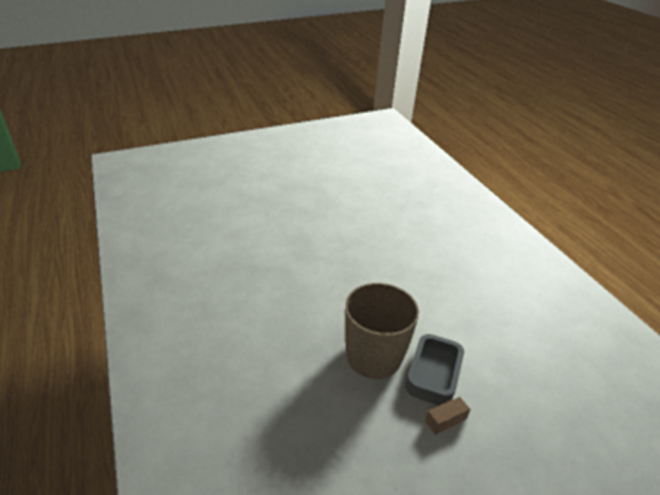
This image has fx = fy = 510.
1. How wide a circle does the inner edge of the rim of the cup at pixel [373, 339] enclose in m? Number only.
0.092
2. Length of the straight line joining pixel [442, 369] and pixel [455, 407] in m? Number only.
0.076
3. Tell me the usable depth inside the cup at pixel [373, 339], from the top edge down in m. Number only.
0.100
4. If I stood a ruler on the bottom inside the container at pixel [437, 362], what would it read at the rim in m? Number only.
0.018
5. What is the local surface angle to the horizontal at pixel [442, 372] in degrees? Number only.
1
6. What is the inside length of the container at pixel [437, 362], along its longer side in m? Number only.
0.084
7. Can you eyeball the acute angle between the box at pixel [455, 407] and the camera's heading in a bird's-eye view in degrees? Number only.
59
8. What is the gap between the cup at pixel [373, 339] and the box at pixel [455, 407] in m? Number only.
0.075
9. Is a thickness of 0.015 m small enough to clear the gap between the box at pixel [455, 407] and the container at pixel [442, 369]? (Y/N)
N
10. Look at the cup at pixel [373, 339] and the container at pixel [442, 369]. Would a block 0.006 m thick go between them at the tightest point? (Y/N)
Y
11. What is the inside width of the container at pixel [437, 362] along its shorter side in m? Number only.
0.049
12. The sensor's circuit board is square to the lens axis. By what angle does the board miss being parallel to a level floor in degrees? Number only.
51
